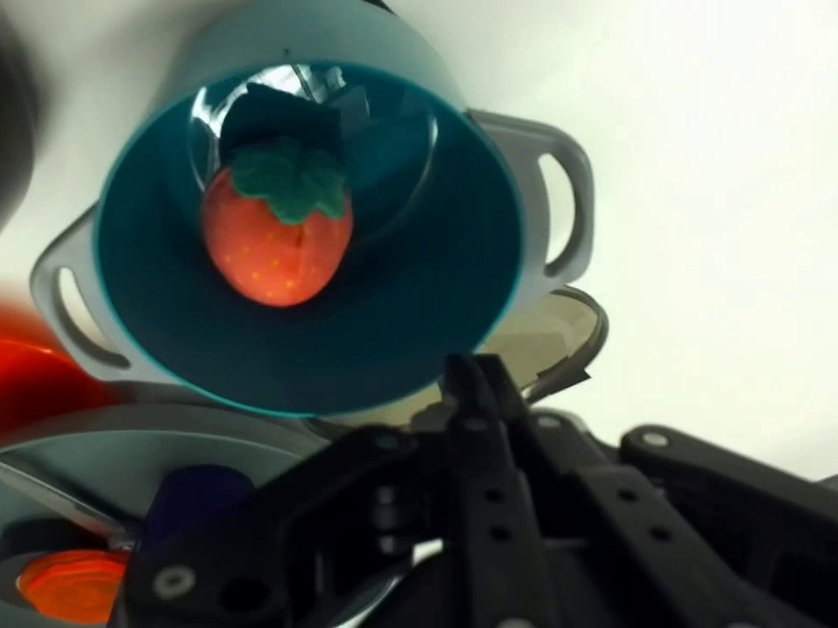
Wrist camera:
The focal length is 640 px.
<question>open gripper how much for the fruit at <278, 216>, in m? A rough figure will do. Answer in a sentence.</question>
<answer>A grasp on the fruit at <278, 216> requires a jaw opening of about 0.05 m.</answer>
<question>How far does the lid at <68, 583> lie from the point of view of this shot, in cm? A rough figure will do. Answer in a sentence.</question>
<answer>Relative to the camera, the lid at <68, 583> sits at a depth of 33 cm.</answer>
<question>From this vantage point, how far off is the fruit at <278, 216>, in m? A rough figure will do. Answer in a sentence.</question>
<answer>From the viewpoint of this photo, the fruit at <278, 216> is 0.20 m away.</answer>
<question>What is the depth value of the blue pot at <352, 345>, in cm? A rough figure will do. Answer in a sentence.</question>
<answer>From the viewpoint of this photo, the blue pot at <352, 345> is 22 cm away.</answer>
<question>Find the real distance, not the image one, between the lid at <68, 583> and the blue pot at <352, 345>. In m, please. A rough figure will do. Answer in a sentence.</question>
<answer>The blue pot at <352, 345> lies at a distance from the lid at <68, 583> of about 0.23 m.</answer>
